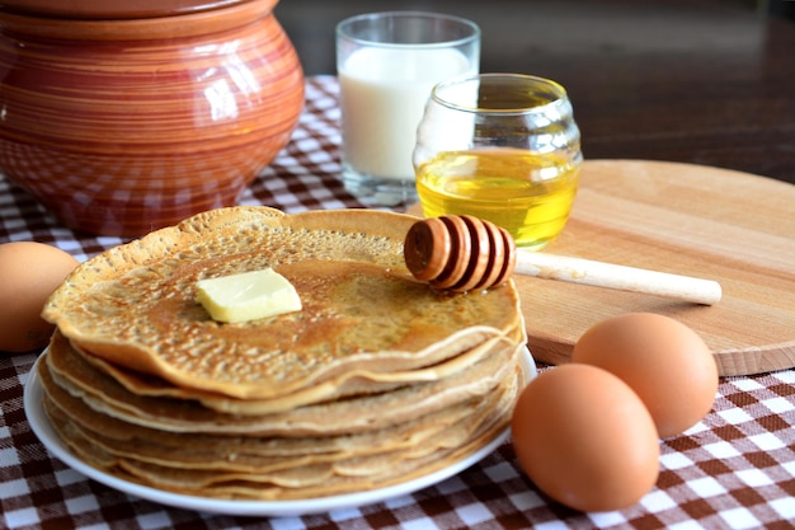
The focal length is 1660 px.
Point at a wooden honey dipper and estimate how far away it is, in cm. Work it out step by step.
Position in the image: (501, 258)
Endpoints: (404, 245), (719, 294)
Size in pixels = √((719 - 404)² + (294 - 245)²) = 319 px
Real size ≈ 11.4 cm
Depth = focal length × real size / size in pixels = 1660 × 11.4 / 319 = 59.3 cm
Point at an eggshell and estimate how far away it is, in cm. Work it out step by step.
Position in the image: (586, 439)
Endpoints: (528, 384), (643, 495)
Size in pixels = √((643 - 528)² + (495 - 384)²) = 160 px
Real size ≈ 5.2 cm
Depth = focal length × real size / size in pixels = 1660 × 5.2 / 160 = 54.0 cm
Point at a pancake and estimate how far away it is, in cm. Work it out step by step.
Position in the image: (291, 345)
Endpoints: (47, 303), (516, 306)
Size in pixels = √((516 - 47)² + (306 - 303)²) = 469 px
Real size ≈ 16.5 cm
Depth = focal length × real size / size in pixels = 1660 × 16.5 / 469 = 58.4 cm
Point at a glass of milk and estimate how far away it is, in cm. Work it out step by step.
Position in the image: (393, 93)
Endpoints: (360, 200), (420, 12)
Size in pixels = √((420 - 360)² + (200 - 12)²) = 197 px
Real size ≈ 9.9 cm
Depth = focal length × real size / size in pixels = 1660 × 9.9 / 197 = 83.4 cm
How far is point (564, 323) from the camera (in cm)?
67.1
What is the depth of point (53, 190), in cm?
76.1
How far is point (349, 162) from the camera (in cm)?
84.9
